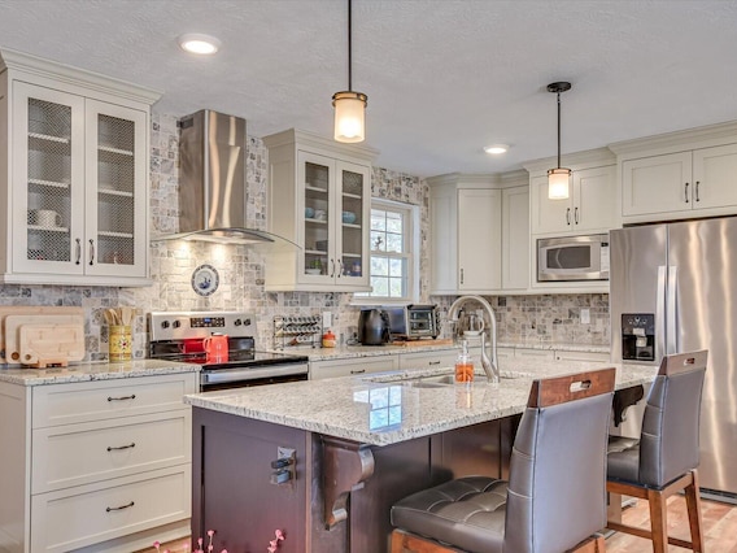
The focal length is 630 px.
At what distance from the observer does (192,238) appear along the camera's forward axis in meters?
3.82

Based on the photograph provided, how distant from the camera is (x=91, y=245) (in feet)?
10.5

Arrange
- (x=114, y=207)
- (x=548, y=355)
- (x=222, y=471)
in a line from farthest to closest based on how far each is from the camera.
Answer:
(x=548, y=355), (x=114, y=207), (x=222, y=471)

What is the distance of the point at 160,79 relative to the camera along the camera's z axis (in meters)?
3.23

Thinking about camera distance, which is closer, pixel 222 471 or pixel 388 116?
pixel 222 471

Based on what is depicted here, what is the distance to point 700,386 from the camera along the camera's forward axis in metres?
2.52

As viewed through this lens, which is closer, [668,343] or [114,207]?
[114,207]

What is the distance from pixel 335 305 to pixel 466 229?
1400 mm

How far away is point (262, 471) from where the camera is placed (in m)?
1.96

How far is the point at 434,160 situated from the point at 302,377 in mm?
2106

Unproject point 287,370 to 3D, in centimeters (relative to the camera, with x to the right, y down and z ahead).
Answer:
(-47, 55, 371)

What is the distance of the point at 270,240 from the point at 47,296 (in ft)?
4.19

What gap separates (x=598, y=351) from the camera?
4556mm

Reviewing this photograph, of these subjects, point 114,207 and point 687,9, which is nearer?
point 687,9

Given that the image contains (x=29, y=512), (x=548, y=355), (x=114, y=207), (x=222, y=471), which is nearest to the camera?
(x=222, y=471)

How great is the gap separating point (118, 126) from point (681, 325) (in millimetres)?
3483

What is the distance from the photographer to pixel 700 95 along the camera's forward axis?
3.36 m

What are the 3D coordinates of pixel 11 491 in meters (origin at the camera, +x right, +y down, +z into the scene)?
(-1.59, 0.95, 2.84)

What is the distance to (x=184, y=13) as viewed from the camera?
248cm

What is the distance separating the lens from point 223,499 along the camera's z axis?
2.10 metres

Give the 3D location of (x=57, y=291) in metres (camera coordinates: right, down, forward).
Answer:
(-1.62, 0.08, 3.32)

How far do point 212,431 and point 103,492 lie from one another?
116 centimetres

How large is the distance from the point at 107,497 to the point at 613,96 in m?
3.26
